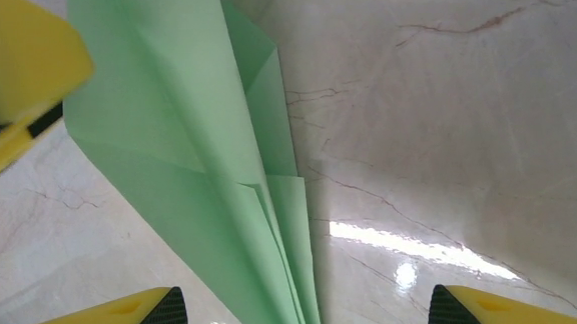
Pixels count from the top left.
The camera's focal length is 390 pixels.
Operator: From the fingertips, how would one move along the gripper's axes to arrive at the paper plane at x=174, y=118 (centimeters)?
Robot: Left: 5.0 centimeters / up: 2.0 centimeters / forward: 7.4 centimeters
